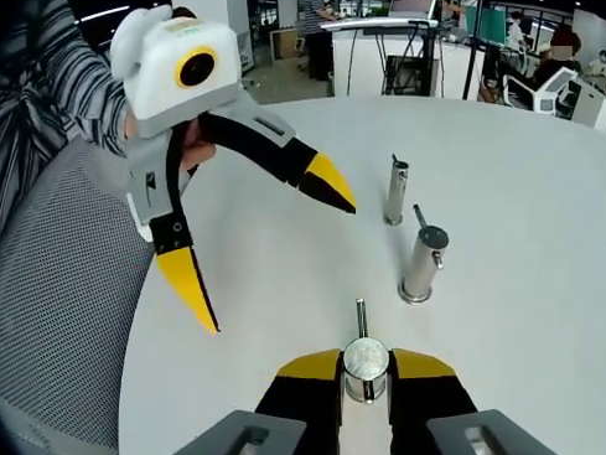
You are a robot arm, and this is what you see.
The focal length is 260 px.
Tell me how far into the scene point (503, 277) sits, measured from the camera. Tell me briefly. Point (503, 277) sits about 173 millimeters away.
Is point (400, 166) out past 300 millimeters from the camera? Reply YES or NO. NO.
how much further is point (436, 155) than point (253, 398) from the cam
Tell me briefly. Something like 160 millimeters.
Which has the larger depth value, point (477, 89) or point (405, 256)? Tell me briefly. The more distant is point (477, 89).
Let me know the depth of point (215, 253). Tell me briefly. Roughly 245 millimeters.
